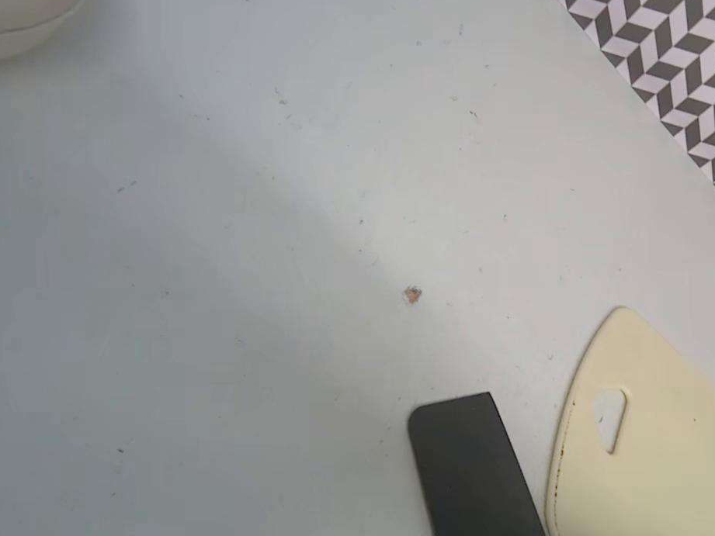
For the point at 382,127 and the point at 602,165, which is farther from the camera?
[1] the point at 382,127
[2] the point at 602,165
Answer: 2
Less than 600 mm between the lens and the point at 170,93?
[1] Yes
[2] No
Answer: 1
distance from camera to the point at 570,93?
[1] 981 mm
[2] 458 mm
[3] 100 mm
[4] 214 mm
Answer: 2
